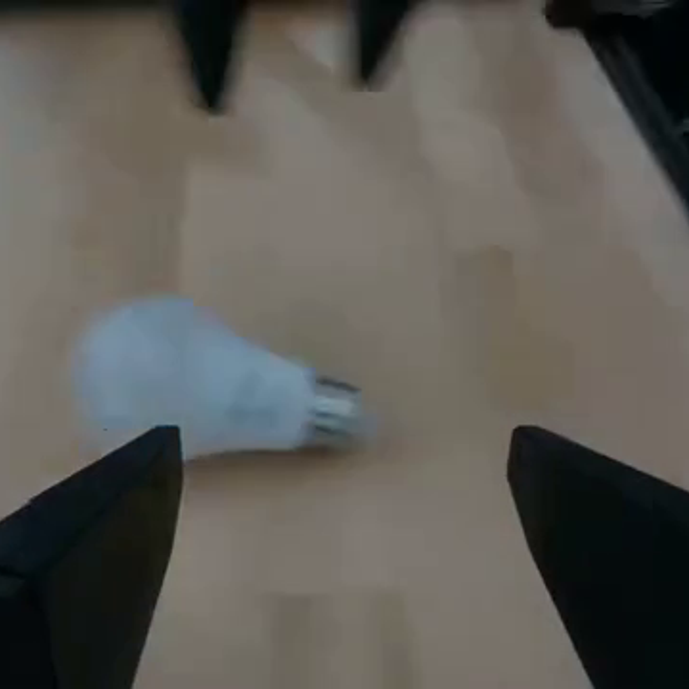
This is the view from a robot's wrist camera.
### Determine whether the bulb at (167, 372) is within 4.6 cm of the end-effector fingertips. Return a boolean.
False

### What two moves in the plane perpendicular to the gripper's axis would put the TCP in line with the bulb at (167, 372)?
5.1 cm to the left, 2.2 cm down

